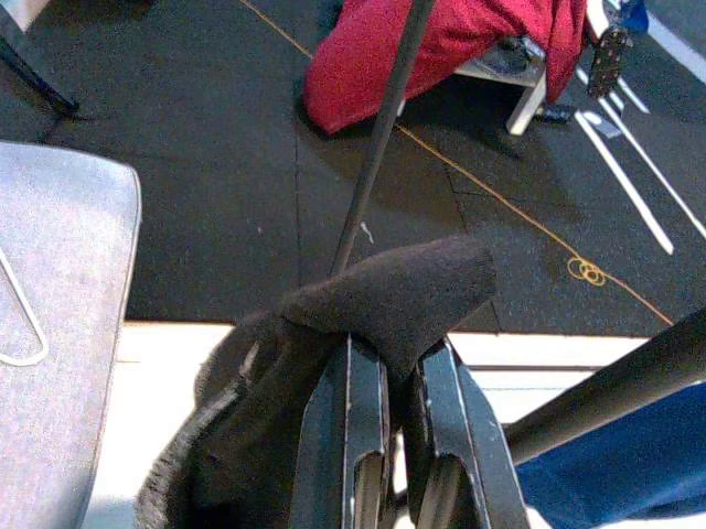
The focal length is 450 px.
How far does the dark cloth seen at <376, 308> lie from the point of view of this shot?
8.5 centimetres
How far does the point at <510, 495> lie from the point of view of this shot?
6.1 centimetres
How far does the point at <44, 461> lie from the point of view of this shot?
37.1 centimetres
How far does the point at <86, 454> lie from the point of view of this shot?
41.4 centimetres
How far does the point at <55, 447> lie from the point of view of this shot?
38.2 centimetres
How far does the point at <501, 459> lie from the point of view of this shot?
6.7 centimetres
